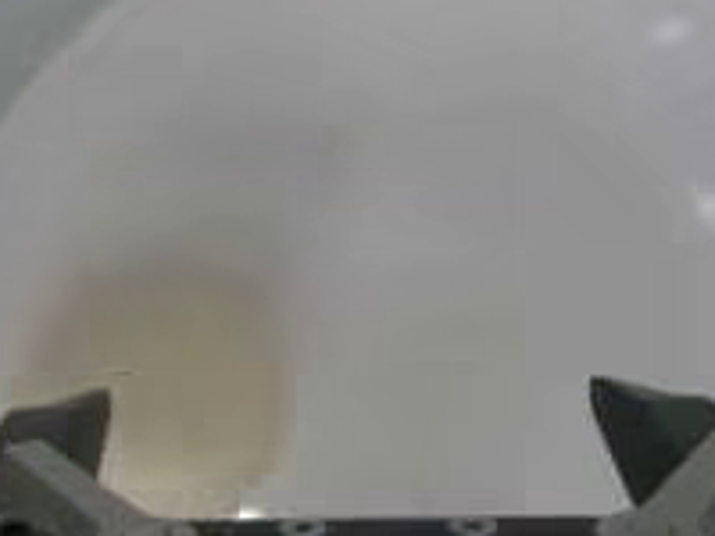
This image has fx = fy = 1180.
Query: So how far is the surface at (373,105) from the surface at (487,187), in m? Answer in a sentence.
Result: The segment joining the surface at (373,105) and the surface at (487,187) has a length of 0.047 m.
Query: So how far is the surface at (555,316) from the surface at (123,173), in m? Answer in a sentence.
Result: The segment joining the surface at (555,316) and the surface at (123,173) has a length of 0.149 m.
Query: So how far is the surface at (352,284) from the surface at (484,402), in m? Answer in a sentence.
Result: The segment joining the surface at (352,284) and the surface at (484,402) has a length of 0.060 m.
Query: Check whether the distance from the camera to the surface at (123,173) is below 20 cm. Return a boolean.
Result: false
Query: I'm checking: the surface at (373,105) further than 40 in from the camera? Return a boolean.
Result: false
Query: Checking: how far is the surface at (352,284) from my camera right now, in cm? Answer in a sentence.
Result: The camera sees the surface at (352,284) at a depth of 37.4 cm.
